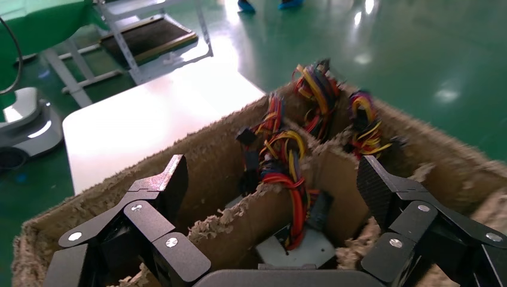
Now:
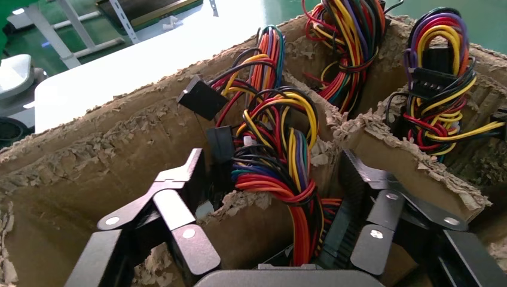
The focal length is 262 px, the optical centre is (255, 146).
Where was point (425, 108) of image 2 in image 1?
[358, 137]
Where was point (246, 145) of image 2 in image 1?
[266, 159]
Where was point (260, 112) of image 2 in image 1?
[273, 142]
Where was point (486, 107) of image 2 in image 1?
[390, 137]
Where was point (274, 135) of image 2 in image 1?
[281, 154]
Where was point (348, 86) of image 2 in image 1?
[321, 124]
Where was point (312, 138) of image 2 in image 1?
[301, 155]
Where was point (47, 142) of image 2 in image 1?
[156, 160]
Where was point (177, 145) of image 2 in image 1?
[220, 162]
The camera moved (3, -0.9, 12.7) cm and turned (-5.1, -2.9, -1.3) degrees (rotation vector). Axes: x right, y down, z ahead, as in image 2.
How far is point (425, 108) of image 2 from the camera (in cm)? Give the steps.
In image 1: (358, 137)
Lens distortion: small
With the camera's turn undone = (358, 137) rotated by (5.1, 2.9, 1.3) degrees = (375, 116)
Shift in x = 375 - 425 = -50 px
Pixels from centre = 375 - 255 = 120 px
Depth = (focal length * move right - pixels from centre * move ahead) / shift = (262 * 3 - 120 * 12.7) / (-50) = (786 - 1524) / (-50) = -738 / (-50) = 14.8 cm
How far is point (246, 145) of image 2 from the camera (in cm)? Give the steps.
In image 1: (266, 159)
Lens distortion: small
With the camera's turn undone = (266, 159) rotated by (5.1, 2.9, 1.3) degrees = (279, 136)
Shift in x = 279 - 246 = 33 px
Pixels from centre = 279 - 255 = 24 px
Depth = (focal length * move right - pixels from centre * move ahead) / shift = (262 * 3 - 24 * 12.7) / 33 = (786 - 304.8) / 33 = 481.2 / 33 = 14.6 cm
